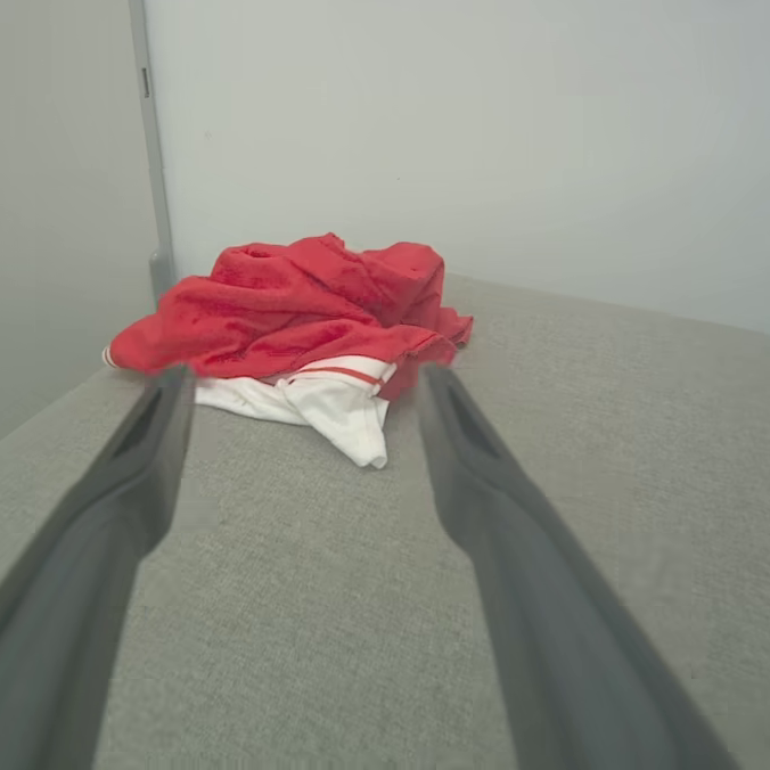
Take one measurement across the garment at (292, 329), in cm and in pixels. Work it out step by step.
True size ≈ 12.2 cm
Endpoints: (258, 418), (330, 234)
Size in pixels = √((330 − 258)² + (418 − 234)²) = 198 px
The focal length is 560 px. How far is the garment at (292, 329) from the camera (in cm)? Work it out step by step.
Depth = focal length × true size / size in pixels = 560 × 12.2 / 198 = 34.5 cm
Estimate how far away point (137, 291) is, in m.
0.922
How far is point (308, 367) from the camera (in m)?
0.333
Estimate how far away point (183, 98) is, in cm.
83.1
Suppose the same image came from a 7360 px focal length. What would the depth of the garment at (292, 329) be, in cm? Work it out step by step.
Depth = focal length × true size / size in pixels = 7360 × 12.2 / 198 = 453.5 cm
